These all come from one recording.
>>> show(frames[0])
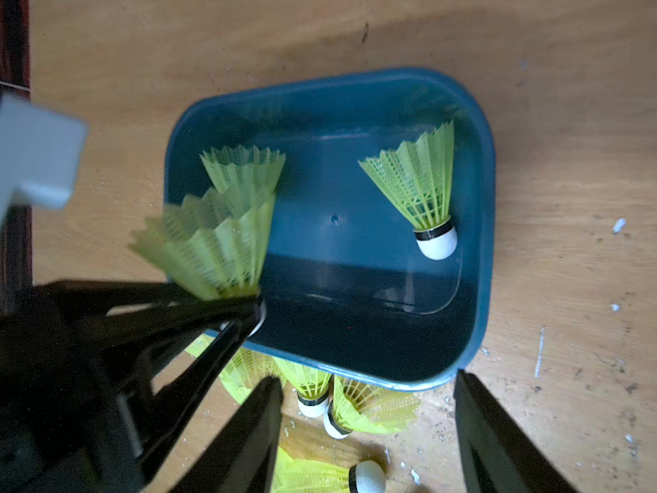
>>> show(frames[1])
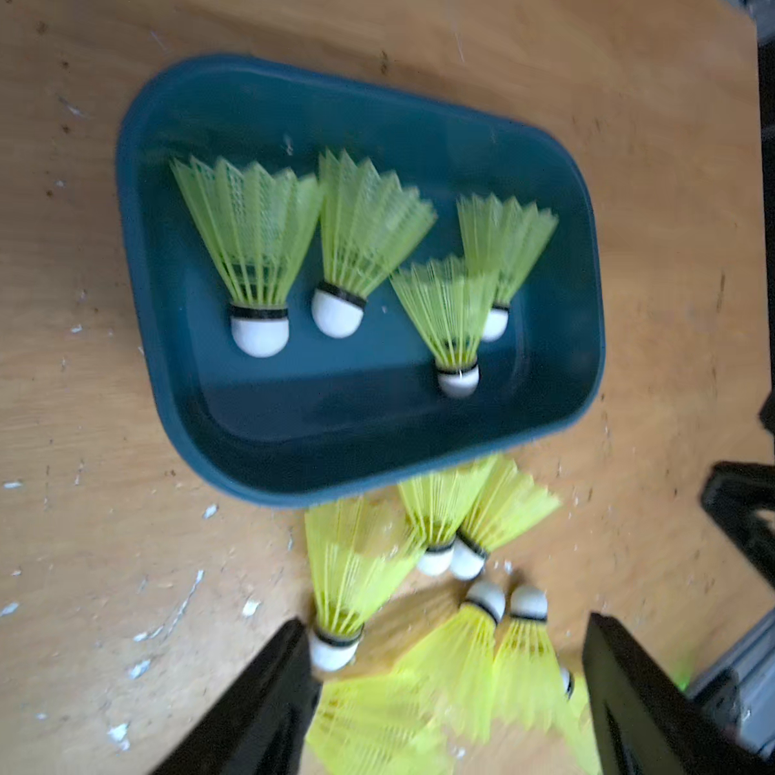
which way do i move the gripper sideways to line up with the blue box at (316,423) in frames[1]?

left

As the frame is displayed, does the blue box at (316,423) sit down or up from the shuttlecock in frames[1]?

down

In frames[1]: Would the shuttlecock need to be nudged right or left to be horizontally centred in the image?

right

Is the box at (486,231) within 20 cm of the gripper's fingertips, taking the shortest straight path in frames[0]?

yep

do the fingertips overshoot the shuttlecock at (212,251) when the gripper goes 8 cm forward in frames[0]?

yep

